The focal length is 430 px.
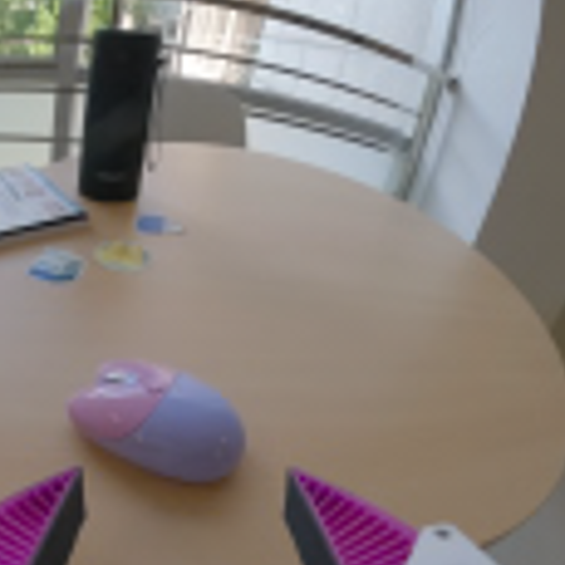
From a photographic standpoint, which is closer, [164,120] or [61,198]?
[61,198]

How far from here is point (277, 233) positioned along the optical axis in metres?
0.531

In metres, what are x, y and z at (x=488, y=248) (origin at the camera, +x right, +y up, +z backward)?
(0.831, 0.148, -1.560)

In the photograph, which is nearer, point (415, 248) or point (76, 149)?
point (415, 248)

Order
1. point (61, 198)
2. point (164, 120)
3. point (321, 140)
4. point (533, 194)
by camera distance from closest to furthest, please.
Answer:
point (61, 198) → point (164, 120) → point (533, 194) → point (321, 140)

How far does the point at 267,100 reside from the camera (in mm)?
1638

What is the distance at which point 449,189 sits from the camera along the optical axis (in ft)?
5.587

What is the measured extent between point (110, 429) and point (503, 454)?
1.028 ft

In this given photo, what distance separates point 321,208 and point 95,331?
0.452m

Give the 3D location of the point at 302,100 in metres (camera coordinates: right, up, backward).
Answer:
(0.112, 0.747, -1.671)

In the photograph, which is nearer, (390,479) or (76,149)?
(390,479)

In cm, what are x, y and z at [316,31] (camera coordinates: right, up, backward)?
(18.4, 94.9, -143.8)

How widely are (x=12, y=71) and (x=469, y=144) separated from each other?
1836mm

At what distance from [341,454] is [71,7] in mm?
1685

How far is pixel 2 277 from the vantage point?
305mm

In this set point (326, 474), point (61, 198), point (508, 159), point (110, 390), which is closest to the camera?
point (110, 390)

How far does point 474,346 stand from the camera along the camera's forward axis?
0.448 metres

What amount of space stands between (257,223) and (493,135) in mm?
1366

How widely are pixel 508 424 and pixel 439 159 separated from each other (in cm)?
164.7

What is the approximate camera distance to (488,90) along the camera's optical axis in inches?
57.38

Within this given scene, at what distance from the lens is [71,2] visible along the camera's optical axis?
3.950ft

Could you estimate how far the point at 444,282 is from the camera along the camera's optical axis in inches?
22.56

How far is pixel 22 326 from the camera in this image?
10.53 inches
